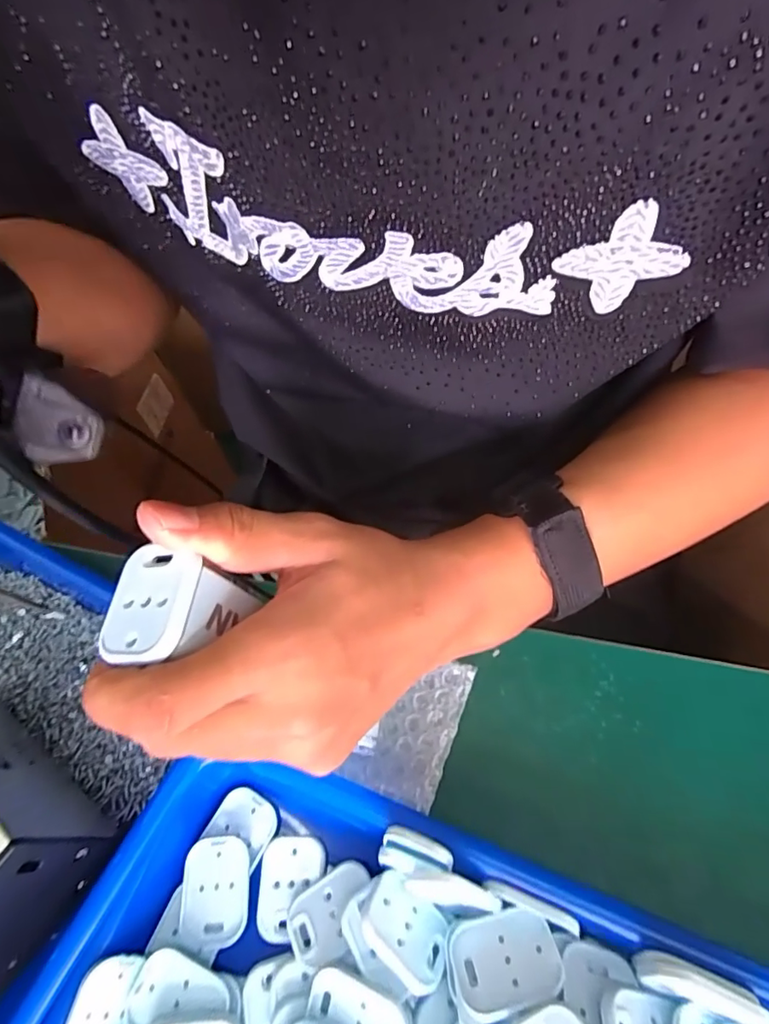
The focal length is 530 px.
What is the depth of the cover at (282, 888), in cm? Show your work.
Edges: (311, 837), (260, 936)
Real size ≈ 5.1 cm
Size in pixels = √((311 - 260)² + (936 - 837)²) = 111 px
Depth = focal length × real size / size in pixels = 530 × 5.1 / 111 = 24.4 cm
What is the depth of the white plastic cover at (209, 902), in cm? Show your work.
Edges: (224, 836), (214, 953)
Real size ≈ 5.3 cm
Size in pixels = √((224 - 214)² + (953 - 836)²) = 117 px
Depth = focal length × real size / size in pixels = 530 × 5.3 / 117 = 24.0 cm
